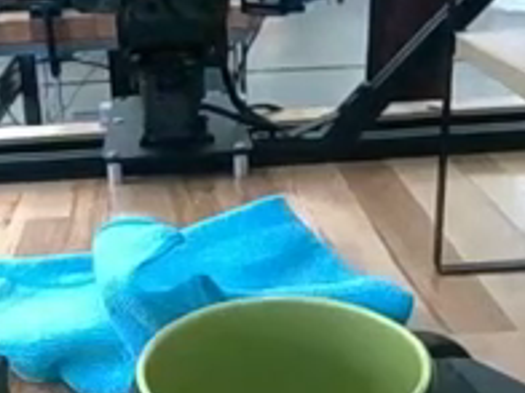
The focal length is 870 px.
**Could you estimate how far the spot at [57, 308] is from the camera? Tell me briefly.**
That's 45.6 cm.

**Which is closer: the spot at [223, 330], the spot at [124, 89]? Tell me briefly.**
The spot at [223, 330] sits closer.

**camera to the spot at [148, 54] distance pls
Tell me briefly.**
I'd estimate 74.5 cm.

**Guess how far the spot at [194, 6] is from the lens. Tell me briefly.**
Looks like 72.1 cm.

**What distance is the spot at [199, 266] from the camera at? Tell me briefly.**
43.2 cm.

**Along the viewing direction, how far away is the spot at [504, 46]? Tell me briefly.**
Roughly 46.1 cm from the viewpoint.

